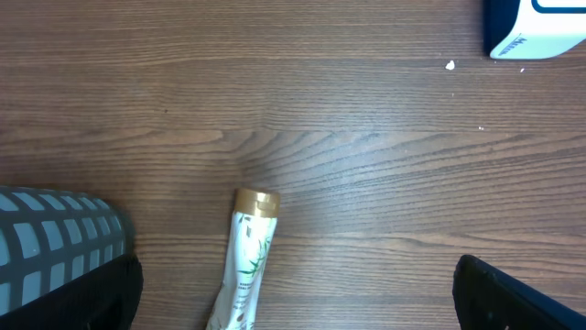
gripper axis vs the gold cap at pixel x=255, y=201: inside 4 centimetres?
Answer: no
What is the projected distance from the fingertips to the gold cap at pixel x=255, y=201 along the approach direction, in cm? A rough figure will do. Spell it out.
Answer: nineteen centimetres
